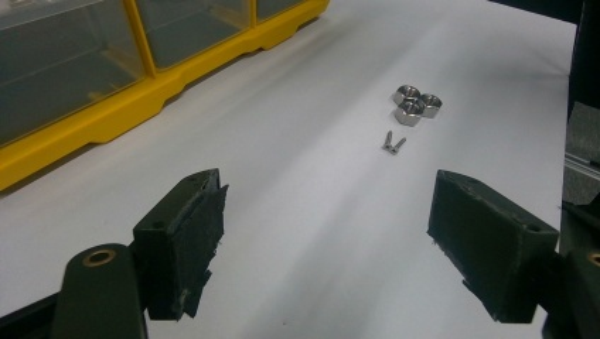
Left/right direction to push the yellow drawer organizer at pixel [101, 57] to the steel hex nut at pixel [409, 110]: right.
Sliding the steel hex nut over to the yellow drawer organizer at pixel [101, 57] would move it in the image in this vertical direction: up.
